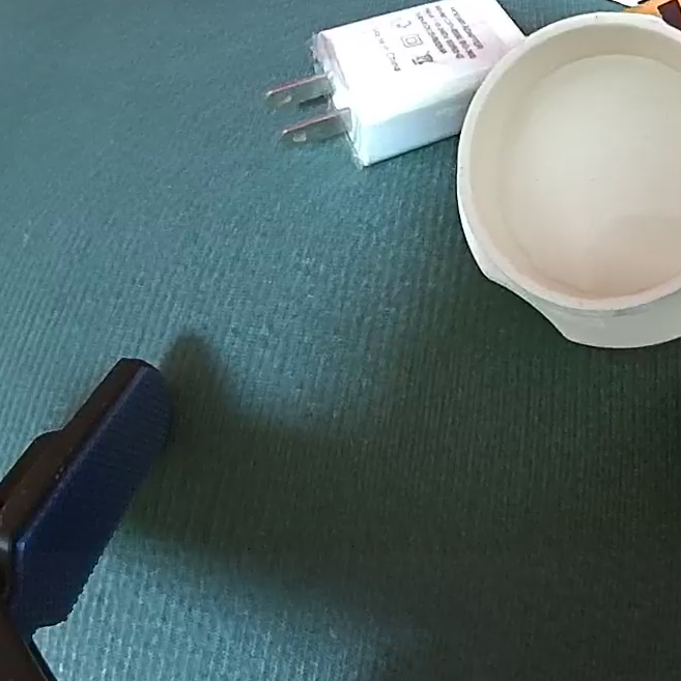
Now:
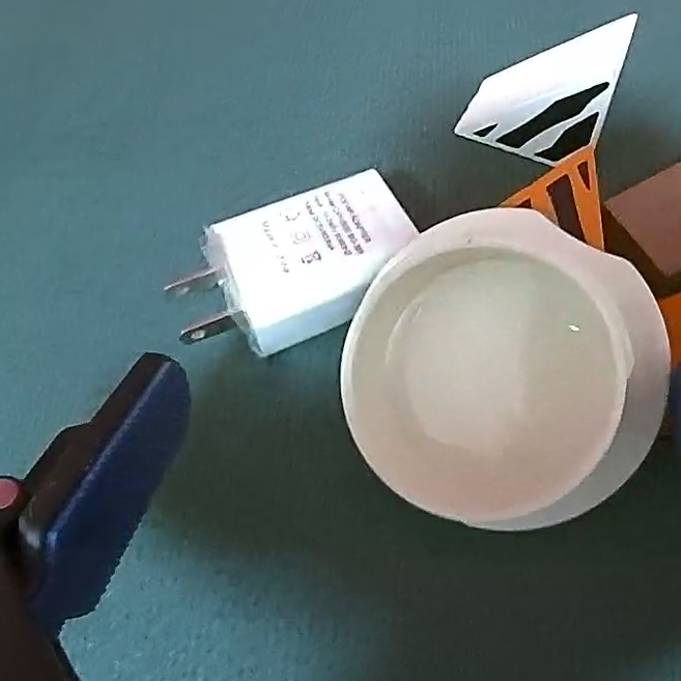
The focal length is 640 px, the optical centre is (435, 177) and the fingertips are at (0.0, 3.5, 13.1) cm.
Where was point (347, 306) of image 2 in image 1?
[456, 108]
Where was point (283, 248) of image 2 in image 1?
[394, 50]
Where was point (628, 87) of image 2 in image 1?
out of view
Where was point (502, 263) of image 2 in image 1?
[622, 58]
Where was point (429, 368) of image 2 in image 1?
[548, 149]
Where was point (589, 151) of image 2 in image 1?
out of view
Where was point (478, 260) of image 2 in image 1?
[598, 54]
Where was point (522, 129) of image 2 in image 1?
out of view
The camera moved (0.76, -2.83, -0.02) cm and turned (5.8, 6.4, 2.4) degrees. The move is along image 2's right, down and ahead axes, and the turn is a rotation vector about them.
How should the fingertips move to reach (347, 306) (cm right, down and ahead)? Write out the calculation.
Same point in image 1: (456, 108)
Lens distortion: small
Without the rotation = (456, 108) rotated by (-5.8, -6.4, -2.4) degrees = (383, 174)
Parallax in y = 174 - 306 = -132 px
Pixels from centre = 174 - 177 = -3 px
Depth = (focal length * move down - pixels from centre * move ahead) / parallax = (640 * (-2.83) - (-3) * (-0.02)) / (-132) = (-1811.2 - 0.06) / (-132) = -1811.26 / (-132) = 13.7 cm
Right of the camera = (x - centre x) * depth / focal length = (347 - 435) * 13.7 / 640 = -1.9 cm
Down from the camera = (y - centre y) * depth / focal length = (306 - 177) * 13.7 / 640 = 2.8 cm
Offset = (right, down, depth) - fingertips = (-1.9, 2.8, 13.7) - (0.0, 3.5, 13.1) = (-1.9, -0.7, 0.6) cm
Between the fingers? maybe
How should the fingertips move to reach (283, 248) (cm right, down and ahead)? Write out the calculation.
Same point in image 1: (394, 50)
Lens distortion: small
Without the rotation = (394, 50) rotated by (-5.8, -6.4, -2.4) degrees = (319, 118)
Parallax in y = 118 - 248 = -130 px
Pixels from centre = 118 - 177 = -59 px
Depth = (focal length * move down - pixels from centre * move ahead) / parallax = (640 * (-2.83) - (-59) * (-0.02)) / (-130) = (-1811.2 - 1.18) / (-130) = -1812.38 / (-130) = 13.9 cm
Right of the camera = (x - centre x) * depth / focal length = (283 - 435) * 13.9 / 640 = -3.3 cm
Down from the camera = (y - centre y) * depth / focal length = (248 - 177) * 13.9 / 640 = 1.5 cm
Offset = (right, down, depth) - fingertips = (-3.3, 1.5, 13.9) - (0.0, 3.5, 13.1) = (-3.3, -2.0, 0.8) cm
Between the fingers? maybe
